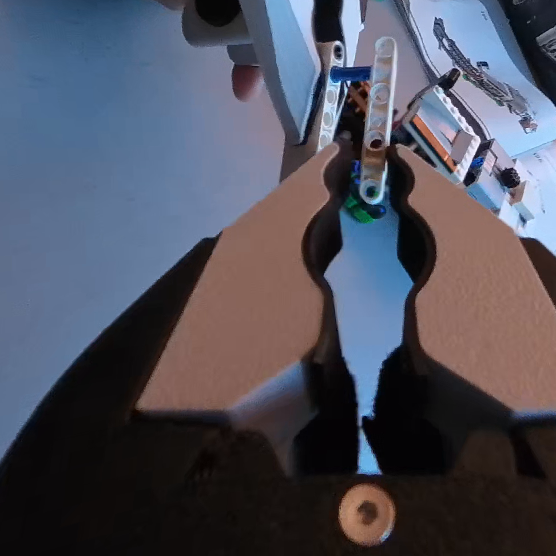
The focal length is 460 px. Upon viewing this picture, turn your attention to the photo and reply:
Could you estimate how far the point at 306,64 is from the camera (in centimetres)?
14.7

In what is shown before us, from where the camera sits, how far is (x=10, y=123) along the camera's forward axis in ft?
0.668

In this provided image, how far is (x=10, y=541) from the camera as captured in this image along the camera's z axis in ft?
0.212

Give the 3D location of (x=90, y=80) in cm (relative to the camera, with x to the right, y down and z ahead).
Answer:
(-8.3, -9.3, 22.2)

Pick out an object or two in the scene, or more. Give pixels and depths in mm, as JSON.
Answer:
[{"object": "blue pin", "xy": [352, 72], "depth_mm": 145}, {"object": "long white beam", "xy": [377, 111], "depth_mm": 136}]

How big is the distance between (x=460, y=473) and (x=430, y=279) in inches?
1.36

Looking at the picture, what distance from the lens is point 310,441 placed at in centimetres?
23.7

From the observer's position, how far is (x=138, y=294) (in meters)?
0.215

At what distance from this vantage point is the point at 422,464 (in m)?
0.244

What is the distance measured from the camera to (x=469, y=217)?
93 millimetres

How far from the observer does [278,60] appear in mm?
145

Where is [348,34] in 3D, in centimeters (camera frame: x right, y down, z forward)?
(2.8, -9.6, 16.5)
